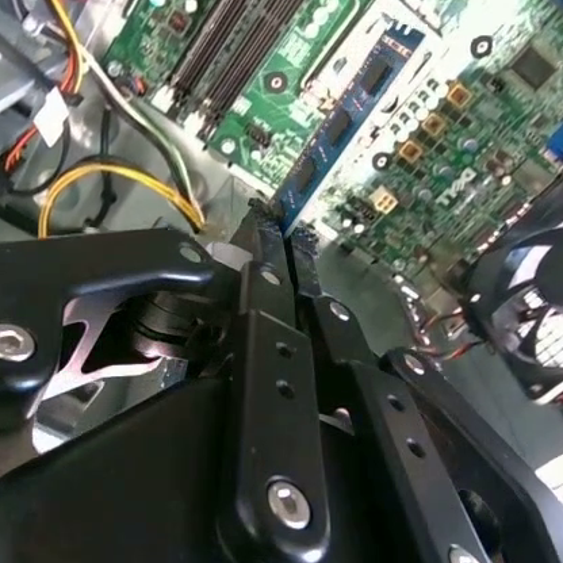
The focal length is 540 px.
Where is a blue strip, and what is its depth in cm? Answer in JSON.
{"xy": [397, 46], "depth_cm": 14.6}
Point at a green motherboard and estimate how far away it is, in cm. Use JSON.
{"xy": [537, 53], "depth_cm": 27.0}
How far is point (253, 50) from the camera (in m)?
0.270
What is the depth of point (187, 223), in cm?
33.8
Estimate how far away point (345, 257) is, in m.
0.330
